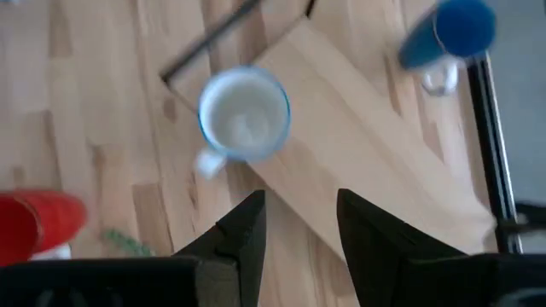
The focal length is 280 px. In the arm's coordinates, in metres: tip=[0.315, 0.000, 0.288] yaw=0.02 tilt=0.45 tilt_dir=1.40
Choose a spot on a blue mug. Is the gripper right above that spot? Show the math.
Blue mug: at (452, 37)
Spot straight below the gripper: (269, 182)
Gap right in the picture ≈ 0.247 m
Gap up in the picture ≈ 0.198 m
Picture right, in the arm's axes = (cos(yaw), sin(yaw)) = (cos(0.02), sin(0.02)) = (1.000, 0.020)
Picture up, in the arm's axes = (-sin(yaw), cos(yaw)) = (-0.020, 1.000)
Move = gap right · picture right + gap up · picture up = 0.247 · (1.000, 0.020) + 0.198 · (-0.020, 1.000) = (0.243, 0.203) m
New position = tip + move = (0.315, 0.000) + (0.243, 0.203) = (0.558, 0.203) m
Length of the move = √(0.243² + 0.203²) = 0.317 m
Lined up (within 0.02 m)? 0.317 ≥ 0.02, so no
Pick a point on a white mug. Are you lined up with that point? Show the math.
White mug: at (243, 112)
Spot straight below the gripper: (269, 182)
Gap right in the picture ≈ -0.032 m
Gap up in the picture ≈ 0.071 m
Picture right, in the arm's axes = (cos(yaw), sin(yaw)) = (cos(0.02), sin(0.02)) = (1.000, 0.020)
Picture up, in the arm's axes = (-sin(yaw), cos(yaw)) = (-0.020, 1.000)
Move = gap right · picture right + gap up · picture up = -0.032 · (1.000, 0.020) + 0.071 · (-0.020, 1.000) = (-0.033, 0.070) m
New position = tip + move = (0.315, 0.000) + (-0.033, 0.070) = (0.282, 0.070) m
Length of the move = √((-0.033)² + 0.070²) = 0.077 m
Lined up (within 0.02 m)? 0.077 ≥ 0.02, so no
